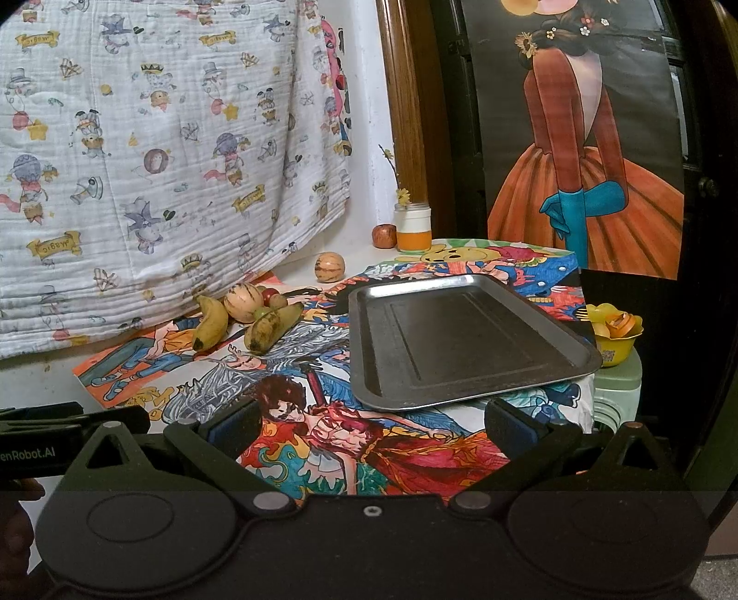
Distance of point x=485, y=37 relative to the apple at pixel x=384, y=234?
Approx. 678mm
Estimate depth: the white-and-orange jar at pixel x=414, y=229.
Approx. 721mm
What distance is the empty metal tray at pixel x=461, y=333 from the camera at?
Approx. 342mm
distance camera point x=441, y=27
Approx. 742mm
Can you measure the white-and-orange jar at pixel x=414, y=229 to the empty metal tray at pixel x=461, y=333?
Approx. 432mm
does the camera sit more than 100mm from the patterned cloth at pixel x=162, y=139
Yep
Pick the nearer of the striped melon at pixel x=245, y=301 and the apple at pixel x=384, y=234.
The striped melon
